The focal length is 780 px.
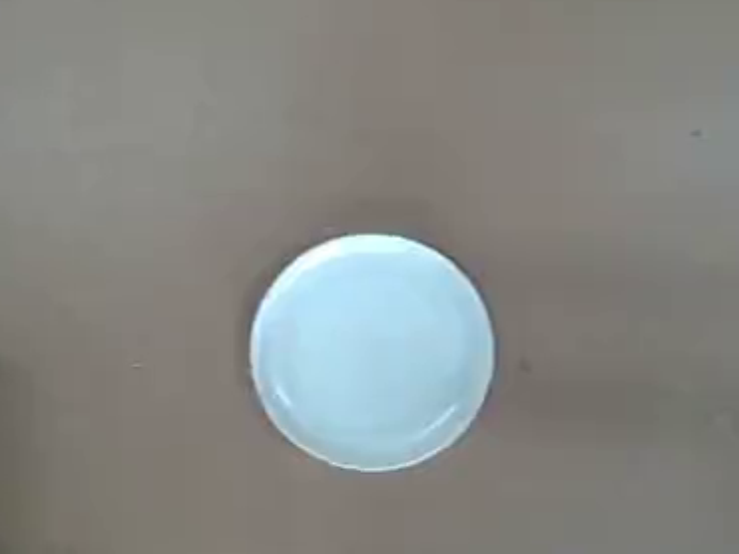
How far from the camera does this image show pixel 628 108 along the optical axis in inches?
23.11

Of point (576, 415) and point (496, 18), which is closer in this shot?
point (496, 18)

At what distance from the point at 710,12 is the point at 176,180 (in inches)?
16.28

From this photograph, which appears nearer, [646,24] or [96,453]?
[646,24]

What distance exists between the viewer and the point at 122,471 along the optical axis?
0.62 m

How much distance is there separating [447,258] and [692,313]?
20.2 centimetres

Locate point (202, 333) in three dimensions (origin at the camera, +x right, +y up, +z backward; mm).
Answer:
(-131, -45, -605)

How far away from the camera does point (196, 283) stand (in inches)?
23.64

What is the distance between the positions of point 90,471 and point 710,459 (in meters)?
0.51

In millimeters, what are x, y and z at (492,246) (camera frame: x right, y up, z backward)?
(95, 23, -599)

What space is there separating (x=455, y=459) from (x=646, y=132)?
0.29 m

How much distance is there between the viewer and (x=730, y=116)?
1.931ft

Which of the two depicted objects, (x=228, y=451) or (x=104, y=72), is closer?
(x=104, y=72)

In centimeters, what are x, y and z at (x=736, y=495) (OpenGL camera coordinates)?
(30.3, -18.1, -62.7)

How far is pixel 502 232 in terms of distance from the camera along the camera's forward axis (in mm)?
598

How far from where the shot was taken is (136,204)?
59.2 cm

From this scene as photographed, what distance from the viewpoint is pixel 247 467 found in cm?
62.0

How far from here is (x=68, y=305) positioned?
1.973ft

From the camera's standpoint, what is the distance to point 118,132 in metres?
0.59

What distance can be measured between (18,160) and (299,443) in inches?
11.96

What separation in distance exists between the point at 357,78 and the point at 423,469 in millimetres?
310
